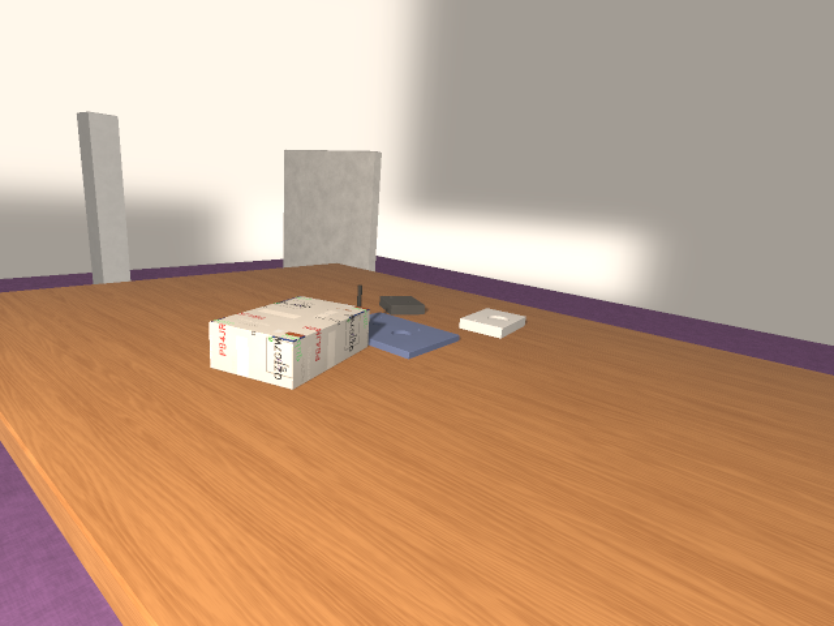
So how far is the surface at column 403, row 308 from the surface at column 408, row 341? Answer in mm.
162 millimetres

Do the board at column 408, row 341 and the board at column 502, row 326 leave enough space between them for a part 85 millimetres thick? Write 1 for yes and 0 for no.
0

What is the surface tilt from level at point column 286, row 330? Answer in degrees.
0°

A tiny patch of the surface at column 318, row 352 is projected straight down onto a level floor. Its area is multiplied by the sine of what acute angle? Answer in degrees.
0°

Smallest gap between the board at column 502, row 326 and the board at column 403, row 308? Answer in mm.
80 millimetres

